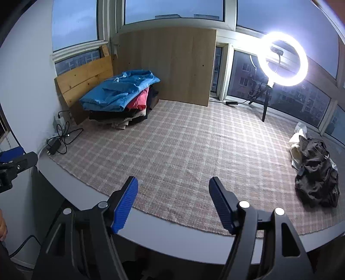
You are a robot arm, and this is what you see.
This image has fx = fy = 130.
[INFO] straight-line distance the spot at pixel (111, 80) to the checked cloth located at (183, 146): 43.7cm.
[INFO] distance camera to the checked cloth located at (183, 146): 46.7cm.
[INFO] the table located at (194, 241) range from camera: 24.0cm.
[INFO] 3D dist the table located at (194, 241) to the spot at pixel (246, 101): 83.0cm.
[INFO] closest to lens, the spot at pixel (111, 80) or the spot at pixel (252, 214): The spot at pixel (252, 214).
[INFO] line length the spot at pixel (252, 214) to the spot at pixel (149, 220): 28.1cm.
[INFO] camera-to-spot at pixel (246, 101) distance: 74.1cm.
